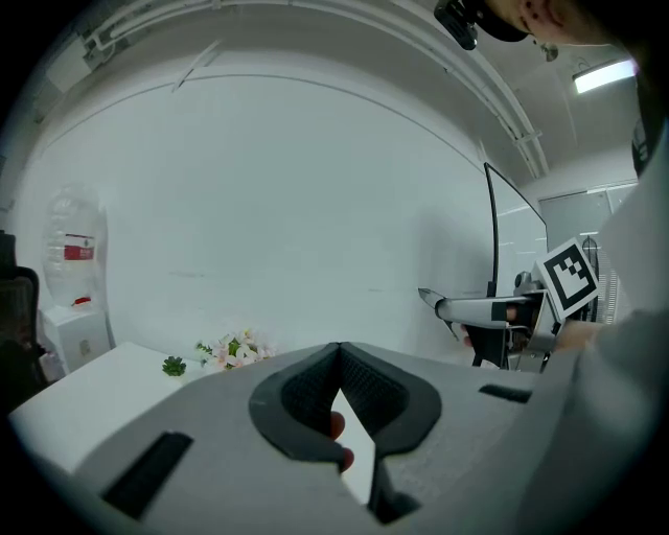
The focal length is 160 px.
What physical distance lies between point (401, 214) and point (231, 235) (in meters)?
0.745

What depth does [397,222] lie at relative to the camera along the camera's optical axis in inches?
27.96

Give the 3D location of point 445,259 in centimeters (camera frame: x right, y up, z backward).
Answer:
(63.9, 4.0, -81.3)

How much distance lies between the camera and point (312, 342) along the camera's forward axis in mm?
586

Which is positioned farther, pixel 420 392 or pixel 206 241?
pixel 206 241

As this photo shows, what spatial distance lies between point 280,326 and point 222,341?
0.231 m

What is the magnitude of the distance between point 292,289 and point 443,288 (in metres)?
0.823

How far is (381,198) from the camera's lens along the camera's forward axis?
0.685 meters

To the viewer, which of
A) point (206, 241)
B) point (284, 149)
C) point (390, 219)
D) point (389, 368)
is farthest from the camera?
point (390, 219)

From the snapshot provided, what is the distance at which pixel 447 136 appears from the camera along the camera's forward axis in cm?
88.6

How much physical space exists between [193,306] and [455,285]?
52.12 inches

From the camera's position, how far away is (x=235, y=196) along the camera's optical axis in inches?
19.98

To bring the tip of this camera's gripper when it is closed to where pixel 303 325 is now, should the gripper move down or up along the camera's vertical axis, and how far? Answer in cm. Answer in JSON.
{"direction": "down", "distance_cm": 17.4}

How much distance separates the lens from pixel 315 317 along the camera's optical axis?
0.592 meters

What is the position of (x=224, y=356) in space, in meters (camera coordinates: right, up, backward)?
(-0.274, -0.222, -0.308)

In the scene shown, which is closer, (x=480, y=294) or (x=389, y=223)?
(x=389, y=223)

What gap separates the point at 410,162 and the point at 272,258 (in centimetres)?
88.2

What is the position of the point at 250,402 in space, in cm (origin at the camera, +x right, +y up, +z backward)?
(-3.3, -5.2, -4.4)

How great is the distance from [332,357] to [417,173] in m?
1.003

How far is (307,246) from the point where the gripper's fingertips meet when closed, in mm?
509

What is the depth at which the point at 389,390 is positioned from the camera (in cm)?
6.0

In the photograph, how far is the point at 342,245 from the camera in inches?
24.74

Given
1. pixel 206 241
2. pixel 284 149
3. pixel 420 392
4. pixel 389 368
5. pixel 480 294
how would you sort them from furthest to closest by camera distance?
pixel 480 294 → pixel 284 149 → pixel 206 241 → pixel 389 368 → pixel 420 392

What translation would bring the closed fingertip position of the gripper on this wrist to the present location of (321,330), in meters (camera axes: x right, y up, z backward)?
(-0.067, -0.202, -0.489)

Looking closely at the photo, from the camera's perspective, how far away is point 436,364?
69mm

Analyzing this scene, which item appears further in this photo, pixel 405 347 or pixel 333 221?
pixel 405 347

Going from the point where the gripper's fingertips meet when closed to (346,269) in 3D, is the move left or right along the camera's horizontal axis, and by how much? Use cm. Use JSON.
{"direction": "right", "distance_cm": 3.4}
